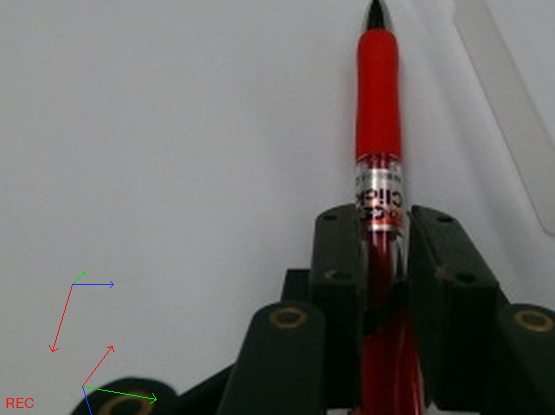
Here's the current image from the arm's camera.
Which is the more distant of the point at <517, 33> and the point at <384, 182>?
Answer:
The point at <517, 33> is further.
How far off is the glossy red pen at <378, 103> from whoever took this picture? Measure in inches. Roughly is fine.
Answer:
4 inches.
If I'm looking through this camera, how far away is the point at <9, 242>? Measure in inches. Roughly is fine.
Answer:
Looks like 5 inches.
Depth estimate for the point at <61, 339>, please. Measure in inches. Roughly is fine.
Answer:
Depth: 5 inches.
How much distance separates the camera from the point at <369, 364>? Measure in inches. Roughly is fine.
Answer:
Roughly 3 inches.
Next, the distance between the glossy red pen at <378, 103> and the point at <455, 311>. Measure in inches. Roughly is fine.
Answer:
Best guess: 2 inches.
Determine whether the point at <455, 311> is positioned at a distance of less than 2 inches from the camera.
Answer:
no
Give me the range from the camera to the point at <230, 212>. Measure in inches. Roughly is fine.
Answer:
The point at <230, 212> sits about 5 inches away.
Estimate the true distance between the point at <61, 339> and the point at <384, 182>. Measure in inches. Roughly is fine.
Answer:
3 inches or so.
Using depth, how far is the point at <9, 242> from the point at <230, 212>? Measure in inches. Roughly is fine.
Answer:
~2 inches
